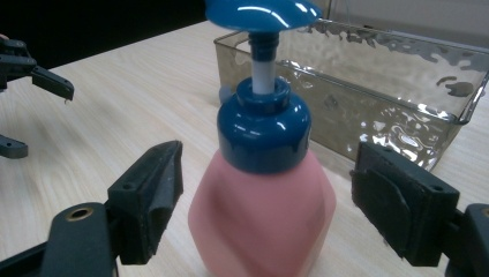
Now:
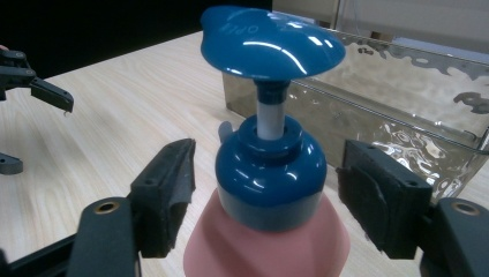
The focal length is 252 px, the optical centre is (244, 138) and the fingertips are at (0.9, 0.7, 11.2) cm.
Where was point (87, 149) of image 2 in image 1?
[88, 135]
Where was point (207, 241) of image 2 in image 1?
[208, 199]
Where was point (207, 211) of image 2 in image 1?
[208, 173]
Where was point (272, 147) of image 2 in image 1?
[265, 99]
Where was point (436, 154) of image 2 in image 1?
[416, 126]
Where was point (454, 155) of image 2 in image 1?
[433, 126]
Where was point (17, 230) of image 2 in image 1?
[26, 209]
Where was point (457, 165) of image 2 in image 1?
[435, 135]
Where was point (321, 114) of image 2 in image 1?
[313, 98]
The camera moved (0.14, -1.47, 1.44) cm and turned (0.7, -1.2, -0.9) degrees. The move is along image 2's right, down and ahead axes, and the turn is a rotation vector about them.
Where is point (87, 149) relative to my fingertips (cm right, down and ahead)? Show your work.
Match in image 1: (88, 135)
Lens distortion: small
Corrected for the turn = (88, 135) rotated by (-0.7, 1.2, 0.9) degrees = (95, 136)
Shift in y = 136 − 149 = -13 px
Pixels from centre = 136 − 138 = -2 px
Depth = (focal length × move down − pixels from centre × move ahead) / shift = (252 × (-1.47) − (-2) × 1.44) / (-13) = (-370.44 − (-2.88)) / (-13) = -367.56 / (-13) = 28.3 cm
Right of the camera ≈ -17.9 cm
Down from the camera ≈ 1.2 cm
From the fingertips = (right, down, depth) − fingertips = (-17.9, 1.2, 28.3) − (0.9, 0.7, 11.2) = (-18.8, 0.5, 17.1) cm
Between the fingers? no
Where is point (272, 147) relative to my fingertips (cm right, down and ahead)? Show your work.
Match in image 1: (265, 99)
Lens distortion: small
Corrected for the turn = (265, 99) rotated by (-0.7, 1.2, 0.9) degrees = (271, 102)
Shift in y = 102 − 147 = -45 px
Pixels from centre = 102 − 138 = -36 px
Depth = (focal length × move down − pixels from centre × move ahead) / shift = (252 × (-1.47) − (-36) × 1.44) / (-45) = (-370.44 − (-51.84)) / (-45) = -318.6 / (-45) = 7.1 cm
Right of the camera = (x − centre x) × depth / focal length = (272 − 244) × 7.1 / 252 = 0.8 cm
Down from the camera = (y − centre y) × depth / focal length = (147 − 138) × 7.1 / 252 = 0.3 cm
From the fingertips = (right, down, depth) − fingertips = (0.8, 0.3, 7.1) − (0.9, 0.7, 11.2) = (-0.1, -0.4, -4.1) cm
Between the fingers? maybe
